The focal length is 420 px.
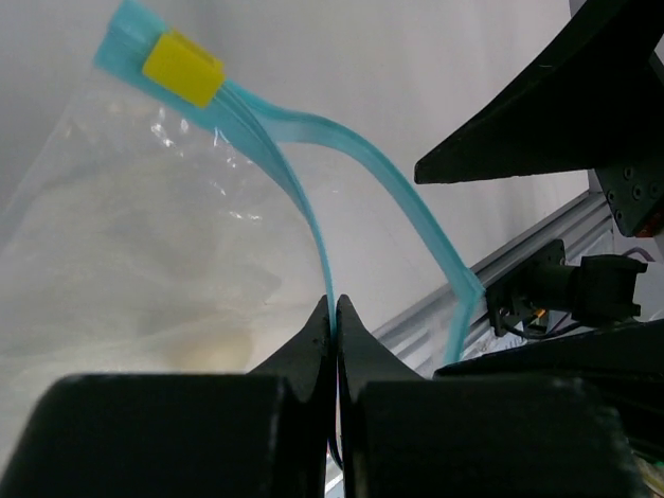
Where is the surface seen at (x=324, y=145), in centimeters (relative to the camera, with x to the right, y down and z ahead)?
(-0.7, -8.9, 35.1)

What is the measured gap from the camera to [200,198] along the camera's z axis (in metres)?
0.29

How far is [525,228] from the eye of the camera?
0.56 meters

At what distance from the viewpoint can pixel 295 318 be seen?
1.127 ft

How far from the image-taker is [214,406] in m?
0.03

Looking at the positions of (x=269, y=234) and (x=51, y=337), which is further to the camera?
(x=269, y=234)

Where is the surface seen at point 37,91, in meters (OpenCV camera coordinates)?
(-0.167, -0.089, 0.232)

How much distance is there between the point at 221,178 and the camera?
11.88 inches

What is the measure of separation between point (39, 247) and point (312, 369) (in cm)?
22.4

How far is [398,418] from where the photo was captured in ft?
0.10

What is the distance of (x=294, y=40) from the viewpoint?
1.082 feet

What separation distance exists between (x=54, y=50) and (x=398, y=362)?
0.879 feet

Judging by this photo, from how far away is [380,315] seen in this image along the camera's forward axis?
0.40m

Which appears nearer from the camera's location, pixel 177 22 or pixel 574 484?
pixel 574 484

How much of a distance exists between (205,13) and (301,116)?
0.10 metres

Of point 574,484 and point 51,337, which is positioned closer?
point 574,484

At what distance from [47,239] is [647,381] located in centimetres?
28.0

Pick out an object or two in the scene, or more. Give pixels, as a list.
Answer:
- teal zipper strip (273,160)
